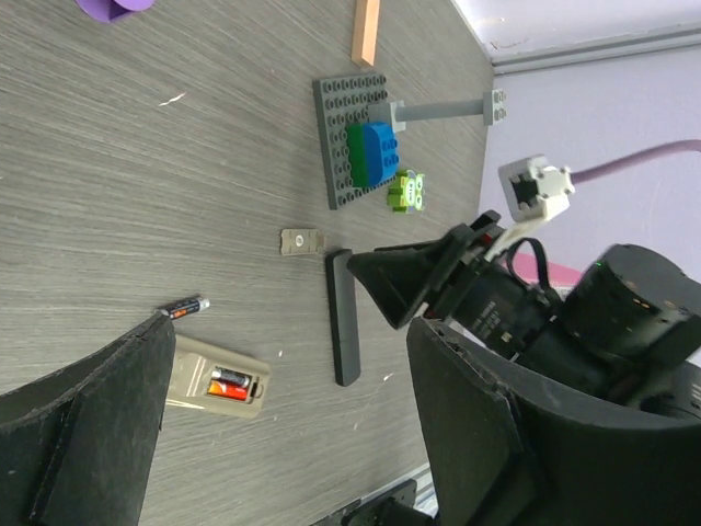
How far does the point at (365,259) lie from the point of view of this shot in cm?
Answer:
41.4
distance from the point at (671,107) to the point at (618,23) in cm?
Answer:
16.0
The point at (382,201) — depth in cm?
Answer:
58.5
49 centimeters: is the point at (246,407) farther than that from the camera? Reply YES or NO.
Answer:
NO
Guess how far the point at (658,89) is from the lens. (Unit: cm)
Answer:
81.0
